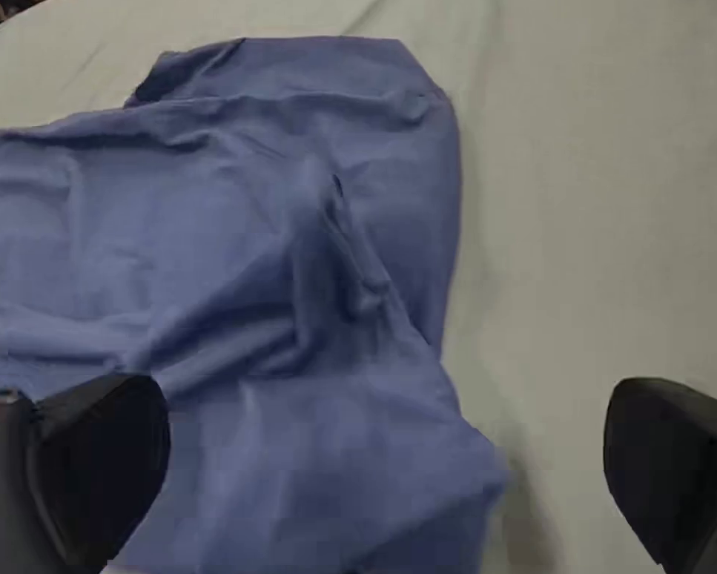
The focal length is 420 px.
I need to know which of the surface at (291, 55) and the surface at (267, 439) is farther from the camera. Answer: The surface at (291, 55) is more distant.
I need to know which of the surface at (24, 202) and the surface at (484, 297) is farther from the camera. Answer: The surface at (24, 202) is more distant.
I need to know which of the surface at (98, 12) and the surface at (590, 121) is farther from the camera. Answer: The surface at (98, 12) is more distant.
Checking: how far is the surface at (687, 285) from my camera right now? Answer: Depth: 15.9 cm.
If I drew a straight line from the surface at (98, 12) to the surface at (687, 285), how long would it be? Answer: It comes to 81.3 cm.
